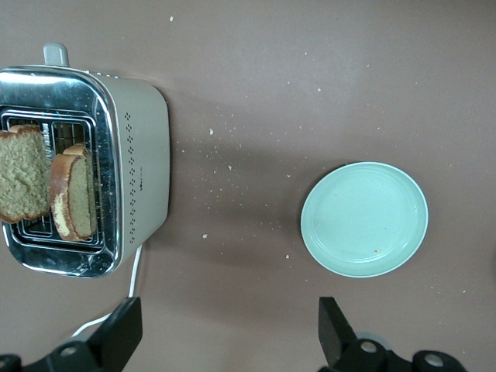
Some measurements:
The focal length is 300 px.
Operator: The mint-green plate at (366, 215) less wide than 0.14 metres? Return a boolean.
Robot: false
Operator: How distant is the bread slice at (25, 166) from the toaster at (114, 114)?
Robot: About 0.120 metres.
